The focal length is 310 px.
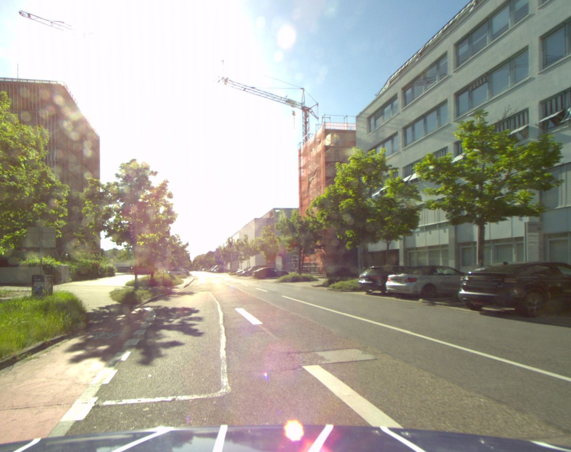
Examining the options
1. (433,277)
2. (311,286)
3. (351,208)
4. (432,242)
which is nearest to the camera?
(433,277)

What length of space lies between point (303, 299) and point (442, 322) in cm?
631

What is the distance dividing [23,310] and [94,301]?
5.31 m

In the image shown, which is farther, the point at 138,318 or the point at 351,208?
the point at 351,208

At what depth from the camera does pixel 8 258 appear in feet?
65.1

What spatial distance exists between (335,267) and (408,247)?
547 inches

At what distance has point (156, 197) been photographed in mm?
15064

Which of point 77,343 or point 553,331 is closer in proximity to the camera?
point 77,343

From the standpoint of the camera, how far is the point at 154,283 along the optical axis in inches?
874

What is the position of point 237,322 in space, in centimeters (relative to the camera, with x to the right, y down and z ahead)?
(-138, 275, 856)

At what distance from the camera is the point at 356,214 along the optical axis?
63.3 feet

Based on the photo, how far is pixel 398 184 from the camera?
20.8m

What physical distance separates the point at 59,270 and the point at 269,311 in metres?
20.5

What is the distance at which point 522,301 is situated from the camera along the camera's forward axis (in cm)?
968

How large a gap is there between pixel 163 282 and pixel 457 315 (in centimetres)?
1898

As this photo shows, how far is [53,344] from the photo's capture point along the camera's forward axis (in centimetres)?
552

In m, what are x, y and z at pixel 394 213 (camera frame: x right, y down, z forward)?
(5.89, -0.58, 19.42)

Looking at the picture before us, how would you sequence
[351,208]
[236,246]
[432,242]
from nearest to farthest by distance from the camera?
[351,208]
[432,242]
[236,246]

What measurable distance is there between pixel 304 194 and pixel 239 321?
4253cm

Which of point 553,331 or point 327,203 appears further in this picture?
point 327,203

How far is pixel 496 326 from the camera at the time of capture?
8.84 metres

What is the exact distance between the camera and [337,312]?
1062cm

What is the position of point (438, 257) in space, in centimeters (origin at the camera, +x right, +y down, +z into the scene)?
(1176, 269, 2760)
